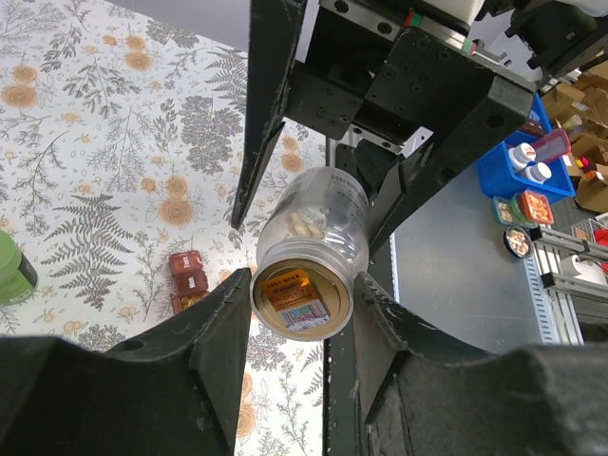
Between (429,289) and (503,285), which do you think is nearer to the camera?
(429,289)

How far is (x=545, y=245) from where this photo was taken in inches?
32.85

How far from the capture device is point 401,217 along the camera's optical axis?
0.624ft

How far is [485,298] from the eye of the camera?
70.0cm

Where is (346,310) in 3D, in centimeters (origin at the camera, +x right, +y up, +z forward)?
(1.5, -2.9, 13.5)

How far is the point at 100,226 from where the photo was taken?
482 mm

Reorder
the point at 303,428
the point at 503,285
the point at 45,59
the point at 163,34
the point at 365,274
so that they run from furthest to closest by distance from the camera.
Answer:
the point at 503,285, the point at 163,34, the point at 45,59, the point at 303,428, the point at 365,274

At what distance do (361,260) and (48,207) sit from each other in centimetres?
46.6

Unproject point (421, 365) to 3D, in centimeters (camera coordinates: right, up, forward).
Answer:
(1.9, -2.2, 6.1)

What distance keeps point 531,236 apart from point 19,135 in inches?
37.58

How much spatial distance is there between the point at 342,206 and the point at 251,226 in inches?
16.13

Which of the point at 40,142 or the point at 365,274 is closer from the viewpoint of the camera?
the point at 365,274

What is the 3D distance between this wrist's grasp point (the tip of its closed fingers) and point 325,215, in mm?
30

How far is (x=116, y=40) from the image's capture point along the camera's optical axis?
60.9 centimetres

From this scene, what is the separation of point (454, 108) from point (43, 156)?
20.77 inches

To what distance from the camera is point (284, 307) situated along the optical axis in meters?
0.136

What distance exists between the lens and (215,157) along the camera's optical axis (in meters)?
0.594

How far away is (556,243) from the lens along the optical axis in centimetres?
83.6

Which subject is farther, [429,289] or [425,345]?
[429,289]

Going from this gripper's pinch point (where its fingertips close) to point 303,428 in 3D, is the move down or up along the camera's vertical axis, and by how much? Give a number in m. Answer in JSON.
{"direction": "down", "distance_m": 0.238}

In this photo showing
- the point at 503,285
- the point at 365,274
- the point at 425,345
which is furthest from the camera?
the point at 503,285

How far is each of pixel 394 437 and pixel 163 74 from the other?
0.673 m

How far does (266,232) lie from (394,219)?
0.070 meters

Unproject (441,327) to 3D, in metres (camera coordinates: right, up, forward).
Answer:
(0.232, -0.164, 0.631)

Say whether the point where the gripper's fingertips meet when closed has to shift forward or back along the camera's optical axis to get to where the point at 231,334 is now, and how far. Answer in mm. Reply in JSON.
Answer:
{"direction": "back", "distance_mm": 44}

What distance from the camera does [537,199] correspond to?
0.778 meters

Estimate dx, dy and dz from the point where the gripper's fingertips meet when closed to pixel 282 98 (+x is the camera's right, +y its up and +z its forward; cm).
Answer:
(-0.9, 8.3, 2.8)
